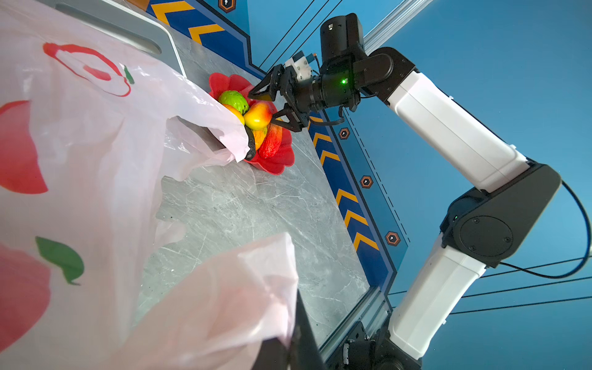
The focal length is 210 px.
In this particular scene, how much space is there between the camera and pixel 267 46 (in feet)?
2.108

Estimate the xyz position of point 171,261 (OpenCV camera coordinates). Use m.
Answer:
(-0.157, 0.100, 0.280)

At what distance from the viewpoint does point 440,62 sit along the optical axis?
2.061 ft

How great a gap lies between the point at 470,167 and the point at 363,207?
1.616ft

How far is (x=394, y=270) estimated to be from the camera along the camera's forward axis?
0.686m

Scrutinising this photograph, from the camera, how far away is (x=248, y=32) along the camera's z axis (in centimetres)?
58.7

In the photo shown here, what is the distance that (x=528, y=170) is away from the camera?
24.2 cm

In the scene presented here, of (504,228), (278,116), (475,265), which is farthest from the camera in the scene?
(278,116)

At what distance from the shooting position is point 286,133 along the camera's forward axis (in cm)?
57.5

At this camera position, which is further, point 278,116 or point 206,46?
point 206,46

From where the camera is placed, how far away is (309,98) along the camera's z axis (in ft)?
1.239

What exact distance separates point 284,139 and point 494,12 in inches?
25.56

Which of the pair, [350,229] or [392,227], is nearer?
[392,227]

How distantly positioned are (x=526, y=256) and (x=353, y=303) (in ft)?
1.415

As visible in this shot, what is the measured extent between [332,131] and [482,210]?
62.6 centimetres

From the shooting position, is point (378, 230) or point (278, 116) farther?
point (378, 230)

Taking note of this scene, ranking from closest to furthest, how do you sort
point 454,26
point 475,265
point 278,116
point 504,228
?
point 504,228, point 475,265, point 278,116, point 454,26

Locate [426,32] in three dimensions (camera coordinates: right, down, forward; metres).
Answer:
(0.437, -0.441, 0.654)

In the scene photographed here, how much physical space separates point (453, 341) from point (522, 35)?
2.540 feet

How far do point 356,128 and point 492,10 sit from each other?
17.45 inches

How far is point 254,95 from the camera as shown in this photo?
1.353ft

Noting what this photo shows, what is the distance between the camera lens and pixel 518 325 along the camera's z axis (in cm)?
50.6

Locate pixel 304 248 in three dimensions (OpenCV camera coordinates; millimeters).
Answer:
(38, 150, 496)
